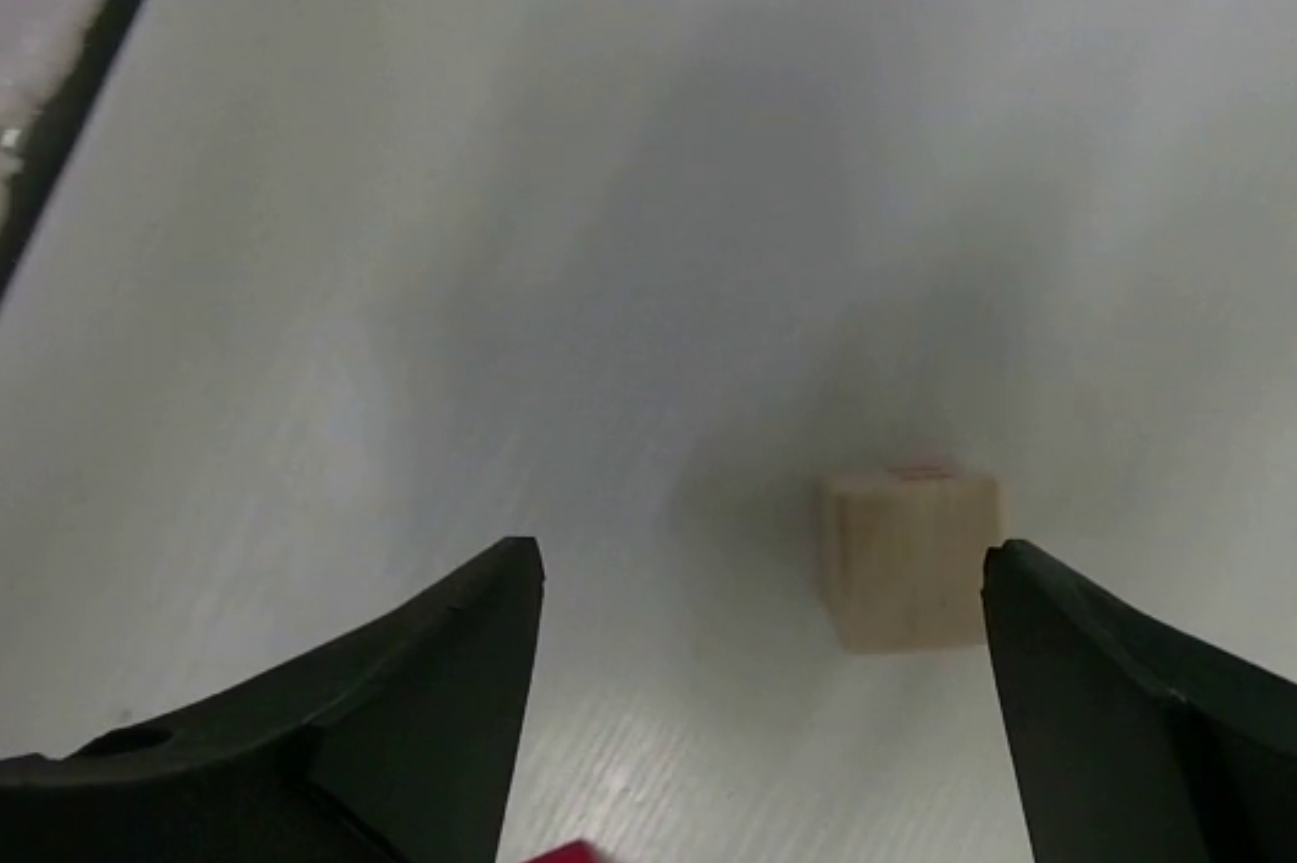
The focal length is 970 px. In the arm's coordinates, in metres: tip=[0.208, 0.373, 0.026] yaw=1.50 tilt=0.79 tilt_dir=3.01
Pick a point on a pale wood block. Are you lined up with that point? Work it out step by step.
Pale wood block: at (903, 535)
Where the gripper would land if it went straight down: (750, 524)
Gap right in the image ≈ 0.025 m
Gap up in the image ≈ 0.003 m
Image right, in the arm's axes = (cos(yaw), sin(yaw)) = (cos(1.50), sin(1.50)) = (0.071, 0.997)
Image up, in the arm's axes = (-sin(yaw), cos(yaw)) = (-0.997, 0.071)
Move = gap right × image right + gap up × image up = 0.025 × (0.071, 0.997) + 0.003 × (-0.997, 0.071) = (-0.001, 0.025) m
Goal = tip + move = (0.208, 0.373) + (-0.001, 0.025) = (0.207, 0.398) m
Distance to move = √((-0.001)² + 0.025²) = 0.025 m
Lined up (within 0.02 m)? 0.025 ≥ 0.02, so no
